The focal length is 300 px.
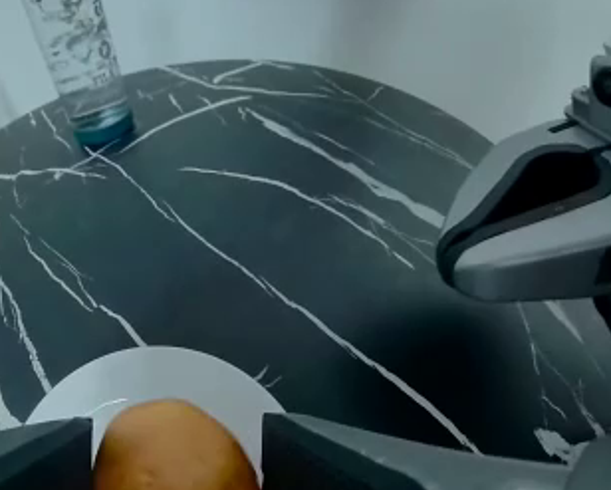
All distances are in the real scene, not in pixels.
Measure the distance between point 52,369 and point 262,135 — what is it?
0.274 meters

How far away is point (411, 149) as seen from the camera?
0.324m

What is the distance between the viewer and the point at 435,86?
1.772ft

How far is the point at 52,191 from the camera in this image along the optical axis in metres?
0.205

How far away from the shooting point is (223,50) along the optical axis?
1.635 feet

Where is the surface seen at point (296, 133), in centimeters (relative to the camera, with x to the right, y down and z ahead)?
(-0.5, -11.3, 30.7)

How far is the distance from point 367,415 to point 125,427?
4.89 inches

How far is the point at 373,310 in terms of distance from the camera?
19.4 centimetres

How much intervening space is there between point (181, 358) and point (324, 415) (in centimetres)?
8.0

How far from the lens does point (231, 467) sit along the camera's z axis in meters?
0.073

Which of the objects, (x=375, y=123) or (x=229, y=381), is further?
(x=375, y=123)

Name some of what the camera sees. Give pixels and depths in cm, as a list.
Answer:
- small white plate (145, 377): 12.7 cm

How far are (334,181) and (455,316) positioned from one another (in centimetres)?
13.9

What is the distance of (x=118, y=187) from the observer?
0.221 meters

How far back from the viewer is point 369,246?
226mm

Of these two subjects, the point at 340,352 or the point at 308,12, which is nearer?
the point at 340,352

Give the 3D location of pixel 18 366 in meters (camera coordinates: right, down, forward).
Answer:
(-0.164, 0.074, 0.113)

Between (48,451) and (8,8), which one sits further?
(8,8)
